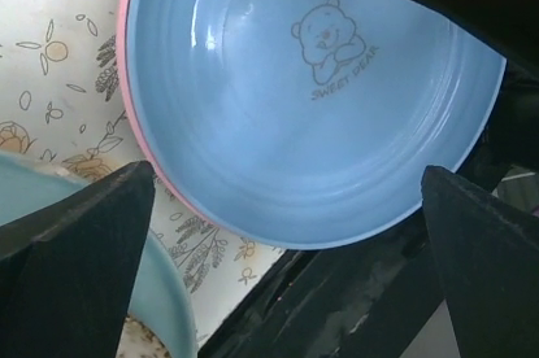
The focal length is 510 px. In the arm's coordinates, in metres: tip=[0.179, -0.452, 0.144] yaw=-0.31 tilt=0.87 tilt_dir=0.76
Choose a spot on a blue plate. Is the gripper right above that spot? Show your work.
Blue plate: pixel (299, 94)
Spot straight below the gripper: (188, 129)
Error right in the image ≈ 0.058 m
Error up in the image ≈ 0.013 m
Image right, in the arm's axes = (cos(yaw), sin(yaw)) = (cos(-0.31), sin(-0.31)) = (0.952, -0.305)
Image up, in the arm's axes = (-sin(yaw), cos(yaw)) = (0.305, 0.952)
Move = error right · image right + error up · image up = 0.058 · (0.952, -0.305) + 0.013 · (0.305, 0.952) = (0.059, -0.005) m
Goal = tip + move = (0.179, -0.452) + (0.059, -0.005) = (0.238, -0.457) m
Distance to move = √(0.059² + (-0.005)²) = 0.059 m
Lined up (within 0.02 m)? 0.059 ≥ 0.02, so no
